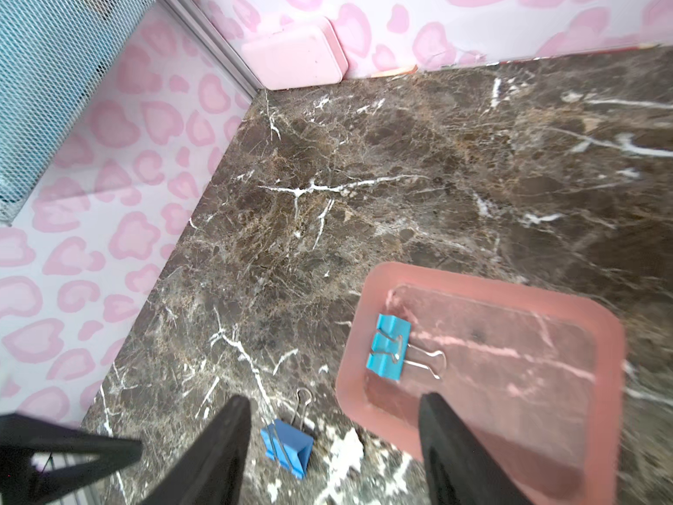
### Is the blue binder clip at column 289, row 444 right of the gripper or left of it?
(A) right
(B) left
(B)

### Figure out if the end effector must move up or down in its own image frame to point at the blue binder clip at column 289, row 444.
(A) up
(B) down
(B)

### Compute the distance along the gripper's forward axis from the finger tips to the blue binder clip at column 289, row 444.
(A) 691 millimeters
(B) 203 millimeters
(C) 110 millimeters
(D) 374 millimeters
(C)

